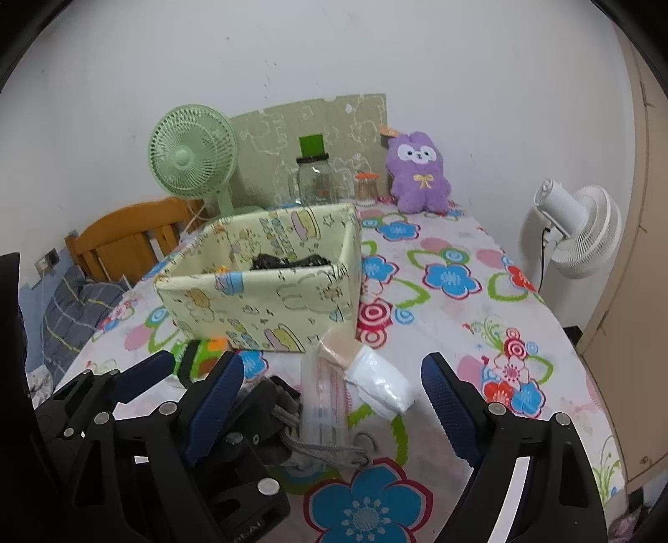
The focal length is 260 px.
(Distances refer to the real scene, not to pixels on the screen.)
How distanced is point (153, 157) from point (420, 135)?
2.057ft

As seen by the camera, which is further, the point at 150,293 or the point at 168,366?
the point at 150,293

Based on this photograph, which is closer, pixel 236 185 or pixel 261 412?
pixel 261 412

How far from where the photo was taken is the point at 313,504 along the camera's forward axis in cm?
12.8

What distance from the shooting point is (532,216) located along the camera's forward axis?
2.030 feet

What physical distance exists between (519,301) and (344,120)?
0.563 m

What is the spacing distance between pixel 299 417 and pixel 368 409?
0.062 metres

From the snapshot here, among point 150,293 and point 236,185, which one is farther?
point 236,185

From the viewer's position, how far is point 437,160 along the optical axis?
50.1 centimetres

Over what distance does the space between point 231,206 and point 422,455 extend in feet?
2.068

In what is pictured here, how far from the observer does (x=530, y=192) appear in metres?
0.579

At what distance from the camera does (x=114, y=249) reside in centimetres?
78.1

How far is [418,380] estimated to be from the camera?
0.674 feet

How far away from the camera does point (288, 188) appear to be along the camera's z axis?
2.188 feet

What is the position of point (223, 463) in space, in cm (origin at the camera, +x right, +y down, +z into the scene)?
(-3.9, 6.4, 7.1)

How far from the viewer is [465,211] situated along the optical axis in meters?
0.519

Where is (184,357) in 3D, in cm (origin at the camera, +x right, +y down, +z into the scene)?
(-15.2, 7.3, 22.6)
